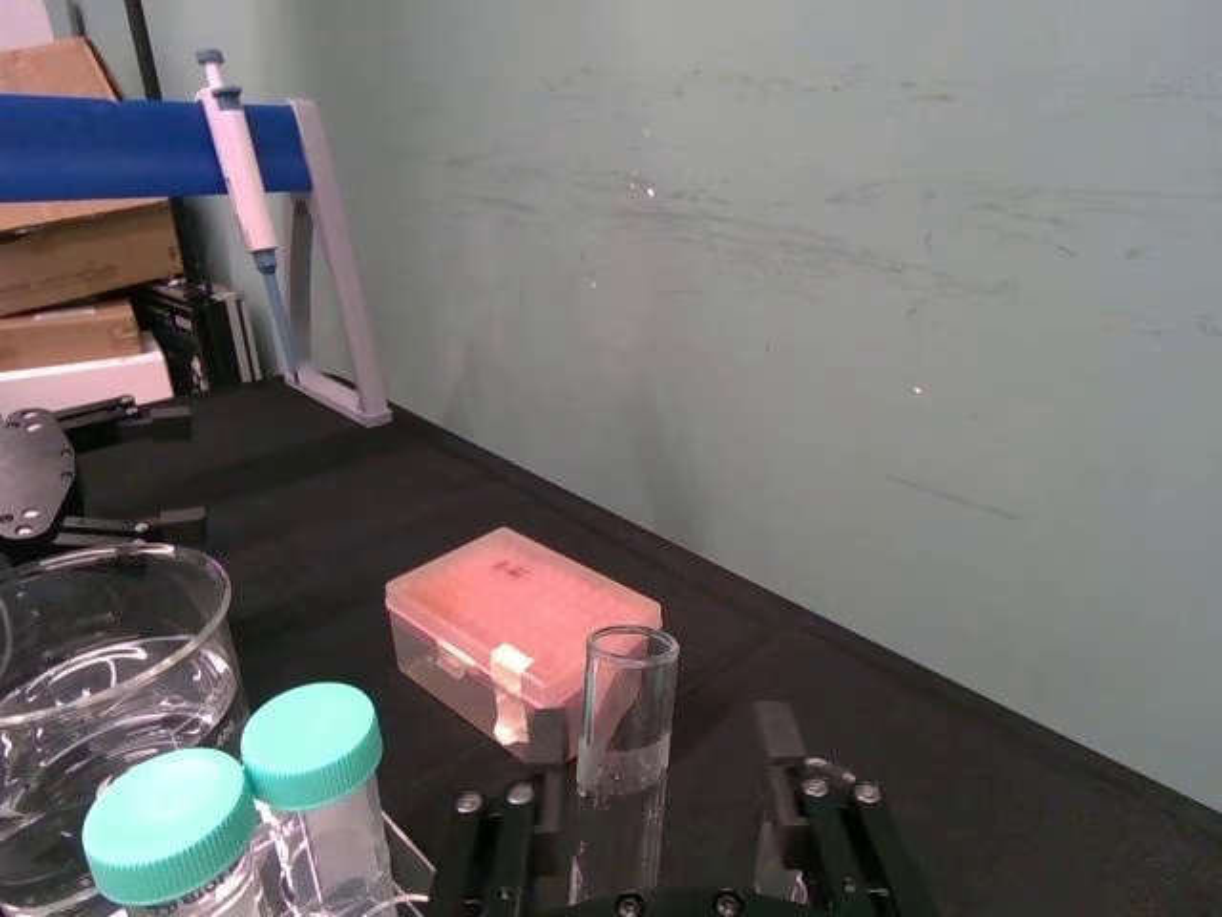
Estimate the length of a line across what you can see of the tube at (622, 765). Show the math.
Real span ≈ 1.7 cm
Opposite edges: (577, 761), (667, 769)
Apparent span = √((667 − 577)² + (769 − 761)²) = 90 px
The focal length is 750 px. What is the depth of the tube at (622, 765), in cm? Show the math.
Depth = focal length × real span ÷ apparent span = 750 × 1.7 ÷ 90 = 14.2 cm
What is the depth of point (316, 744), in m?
0.194
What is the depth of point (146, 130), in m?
0.548
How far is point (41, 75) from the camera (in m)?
1.420
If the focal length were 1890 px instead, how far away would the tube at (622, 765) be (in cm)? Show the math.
Depth = focal length × real span ÷ apparent span = 1890 × 1.7 ÷ 90 = 35.7 cm
